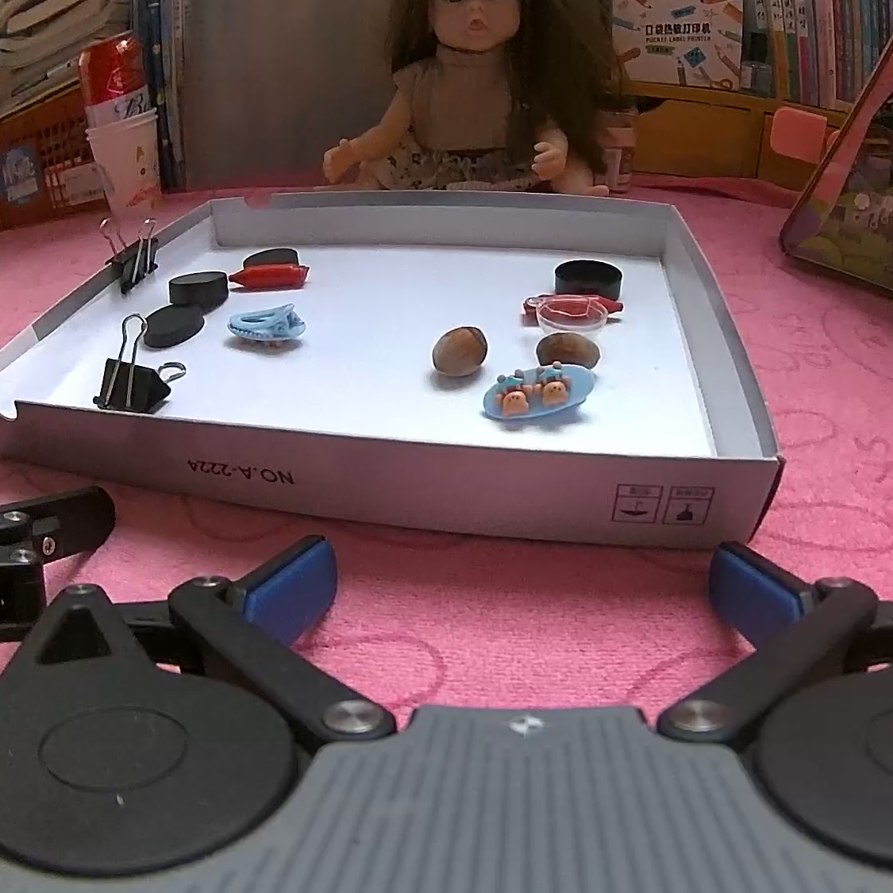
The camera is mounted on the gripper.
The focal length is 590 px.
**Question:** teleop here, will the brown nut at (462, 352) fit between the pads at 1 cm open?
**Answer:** No

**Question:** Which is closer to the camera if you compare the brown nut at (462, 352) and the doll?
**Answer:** The brown nut

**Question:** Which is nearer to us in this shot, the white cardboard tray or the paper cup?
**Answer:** The white cardboard tray

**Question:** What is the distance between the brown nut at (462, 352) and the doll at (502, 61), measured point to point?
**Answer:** About 28.0 cm

